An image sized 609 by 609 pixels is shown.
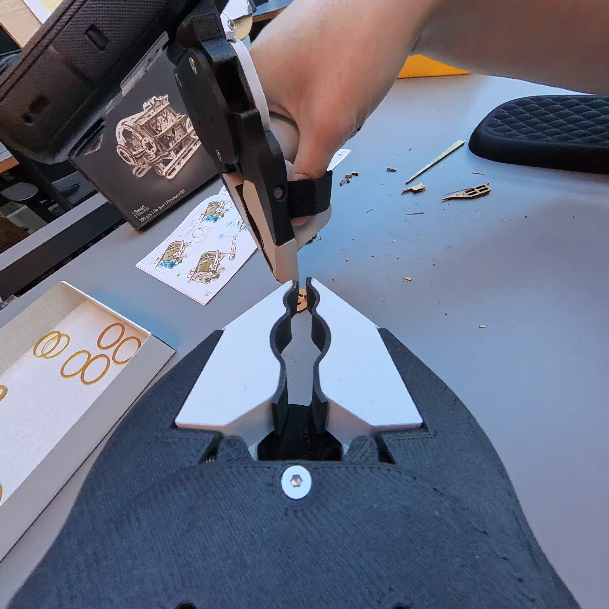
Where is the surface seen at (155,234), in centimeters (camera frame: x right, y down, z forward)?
(-20.7, -9.7, 35.4)

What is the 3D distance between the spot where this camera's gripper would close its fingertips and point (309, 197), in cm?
5.2

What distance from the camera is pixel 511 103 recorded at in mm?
312

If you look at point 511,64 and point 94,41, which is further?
point 511,64

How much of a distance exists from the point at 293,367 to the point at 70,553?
15.5 centimetres

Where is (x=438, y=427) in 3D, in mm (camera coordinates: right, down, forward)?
(33, 31, 63)

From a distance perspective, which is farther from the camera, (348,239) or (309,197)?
(348,239)

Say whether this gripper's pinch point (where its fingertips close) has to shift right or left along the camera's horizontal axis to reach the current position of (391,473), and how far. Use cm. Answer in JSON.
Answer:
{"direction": "right", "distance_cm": 1.8}

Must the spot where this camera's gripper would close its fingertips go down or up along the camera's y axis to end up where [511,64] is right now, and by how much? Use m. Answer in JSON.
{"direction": "up", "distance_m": 0.133}

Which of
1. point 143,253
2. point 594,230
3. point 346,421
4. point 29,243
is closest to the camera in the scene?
point 346,421

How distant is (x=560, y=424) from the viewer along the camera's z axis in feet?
0.463

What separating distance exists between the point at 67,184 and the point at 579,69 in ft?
4.580

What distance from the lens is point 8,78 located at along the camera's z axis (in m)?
0.091

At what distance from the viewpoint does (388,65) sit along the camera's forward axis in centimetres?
12.7

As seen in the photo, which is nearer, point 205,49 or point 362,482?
point 362,482

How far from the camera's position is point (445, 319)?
0.629 ft

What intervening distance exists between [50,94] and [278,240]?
0.110 m

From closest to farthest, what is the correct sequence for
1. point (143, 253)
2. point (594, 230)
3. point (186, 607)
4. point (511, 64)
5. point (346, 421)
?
point (186, 607) → point (346, 421) → point (511, 64) → point (594, 230) → point (143, 253)

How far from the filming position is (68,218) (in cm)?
45.6

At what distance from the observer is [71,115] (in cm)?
10.2

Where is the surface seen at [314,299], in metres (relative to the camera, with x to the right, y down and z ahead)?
(0.005, -0.002, 0.121)

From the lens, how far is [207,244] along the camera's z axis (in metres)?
0.312

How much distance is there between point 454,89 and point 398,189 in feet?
0.922

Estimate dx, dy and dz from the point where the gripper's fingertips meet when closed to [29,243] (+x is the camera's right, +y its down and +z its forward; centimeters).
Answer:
(-46.3, -8.9, 27.7)

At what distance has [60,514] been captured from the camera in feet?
0.559

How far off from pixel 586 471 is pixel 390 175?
0.309 meters

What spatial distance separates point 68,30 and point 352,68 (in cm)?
11.3
